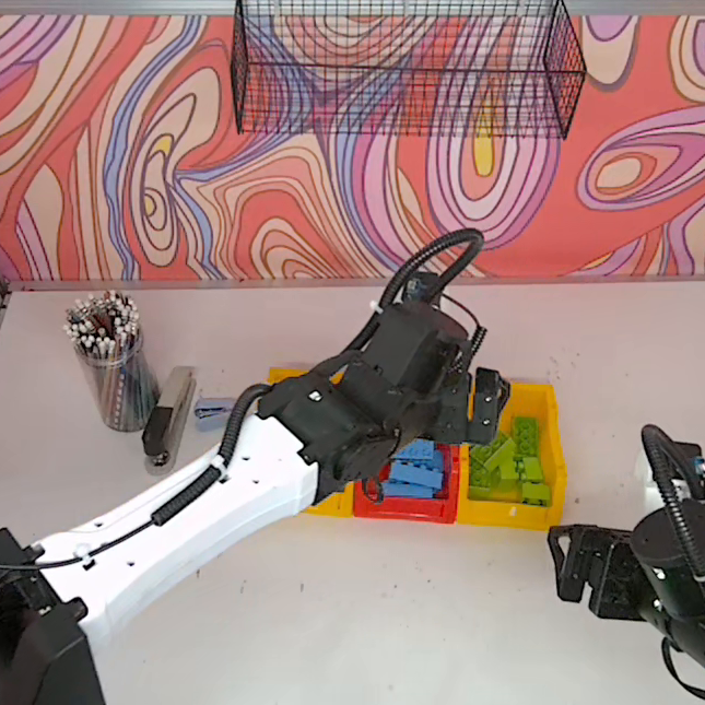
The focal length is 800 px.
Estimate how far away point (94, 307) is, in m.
0.985
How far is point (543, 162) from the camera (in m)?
1.141
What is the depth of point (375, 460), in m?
0.585
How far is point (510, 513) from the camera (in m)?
0.944
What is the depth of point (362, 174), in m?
1.156
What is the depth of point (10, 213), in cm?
118.8
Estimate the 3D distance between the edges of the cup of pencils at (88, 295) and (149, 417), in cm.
17.6
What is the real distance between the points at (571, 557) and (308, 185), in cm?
70.2
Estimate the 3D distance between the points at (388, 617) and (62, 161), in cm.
74.9
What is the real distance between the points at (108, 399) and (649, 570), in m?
0.713
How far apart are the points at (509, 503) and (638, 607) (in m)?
0.345
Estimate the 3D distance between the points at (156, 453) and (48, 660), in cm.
59.7
